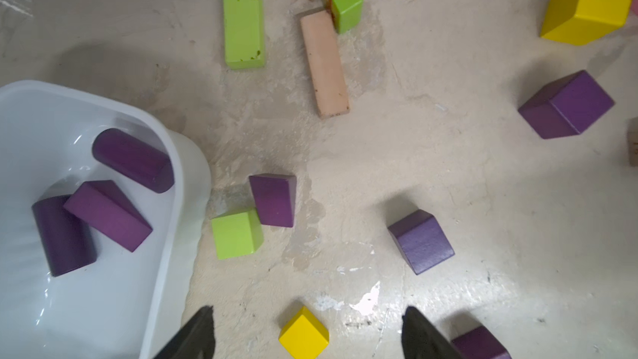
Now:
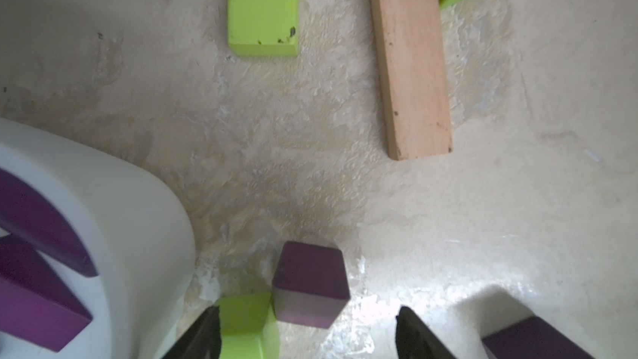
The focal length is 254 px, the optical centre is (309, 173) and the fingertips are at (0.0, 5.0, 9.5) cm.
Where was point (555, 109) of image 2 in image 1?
[414, 82]
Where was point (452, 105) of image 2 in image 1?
[353, 85]
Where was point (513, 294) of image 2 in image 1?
[404, 197]
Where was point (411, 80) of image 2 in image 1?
[322, 72]
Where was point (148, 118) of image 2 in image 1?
[184, 108]
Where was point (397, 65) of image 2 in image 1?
[315, 65]
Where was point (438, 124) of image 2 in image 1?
[340, 94]
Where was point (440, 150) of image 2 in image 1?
[342, 109]
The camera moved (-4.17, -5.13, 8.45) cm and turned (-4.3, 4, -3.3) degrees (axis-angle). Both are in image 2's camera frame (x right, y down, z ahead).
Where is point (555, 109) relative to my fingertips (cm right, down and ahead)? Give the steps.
Match in image 1: (414, 82)
Lens distortion: small
Corrected for the turn = (414, 82) rotated by (4.3, -4, 3.3) degrees = (402, 68)
Disparity in x = 402 - 555 = -153 px
Pixels from centre = 402 - 309 = 93 px
Depth = (focal length * move right - pixels from centre * move ahead) / disparity = (254 * (-4.17) - 93 * 8.45) / (-153) = (-1059.18 - 785.85) / (-153) = -1845.03 / (-153) = 12.1 cm
Right of the camera ~ 11.8 cm
Down from the camera ~ -2.9 cm
Offset = (right, down, depth) - fingertips = (11.8, -2.9, 12.1) - (0.0, 5.0, 9.5) = (11.8, -7.9, 2.6) cm
Is that point where the fingertips would close? no
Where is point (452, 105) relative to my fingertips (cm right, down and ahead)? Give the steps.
Match in image 1: (353, 85)
Lens distortion: small
Corrected for the turn = (353, 85) rotated by (4.3, -4, 3.3) degrees = (342, 66)
Disparity in x = 342 - 452 = -110 px
Pixels from centre = 342 - 309 = 33 px
Depth = (focal length * move right - pixels from centre * move ahead) / disparity = (254 * (-4.17) - 33 * 8.45) / (-110) = (-1059.18 - 278.85) / (-110) = -1338.03 / (-110) = 12.2 cm
Right of the camera ~ 6.9 cm
Down from the camera ~ -3.1 cm
Offset = (right, down, depth) - fingertips = (6.9, -3.1, 12.2) - (0.0, 5.0, 9.5) = (6.9, -8.1, 2.7) cm
Is that point where the fingertips would close? no
